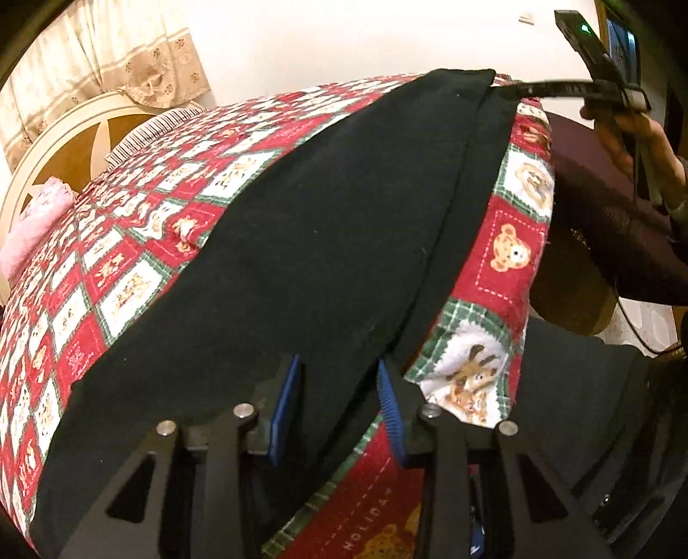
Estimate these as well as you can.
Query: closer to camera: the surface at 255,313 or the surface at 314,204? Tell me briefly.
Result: The surface at 255,313, it seems.
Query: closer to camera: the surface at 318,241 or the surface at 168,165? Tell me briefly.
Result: The surface at 318,241, it seems.
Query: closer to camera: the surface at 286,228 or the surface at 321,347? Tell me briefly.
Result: The surface at 321,347, it seems.
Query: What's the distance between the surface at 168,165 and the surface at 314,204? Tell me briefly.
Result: roughly 490mm
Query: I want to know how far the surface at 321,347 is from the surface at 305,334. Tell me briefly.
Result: About 11mm apart.
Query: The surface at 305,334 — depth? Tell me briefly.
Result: Estimated at 127mm.
